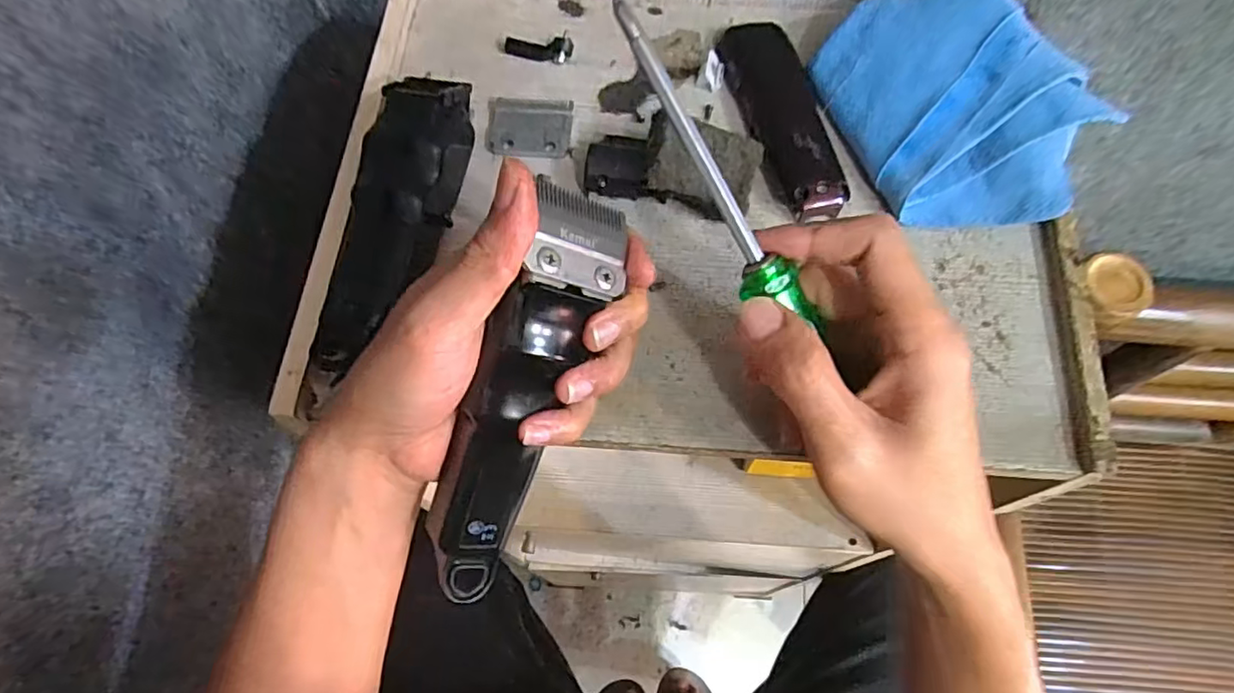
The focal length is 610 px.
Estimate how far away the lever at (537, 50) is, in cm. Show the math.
Edges: (502, 51), (574, 47)
Actual size ≈ 4.3 cm
Size in the image = √((574 − 502)² + (51 − 47)²) = 72 px
Depth = focal length × actual size ÷ size in the image = 610 × 4.3 ÷ 72 = 36.4 cm
